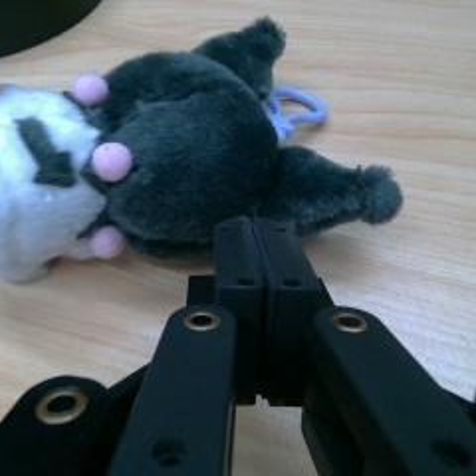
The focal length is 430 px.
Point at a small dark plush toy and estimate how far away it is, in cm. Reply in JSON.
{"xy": [92, 169], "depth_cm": 11.4}
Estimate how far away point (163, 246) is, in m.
0.13
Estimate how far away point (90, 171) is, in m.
0.12
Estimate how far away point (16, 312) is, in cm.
13.9
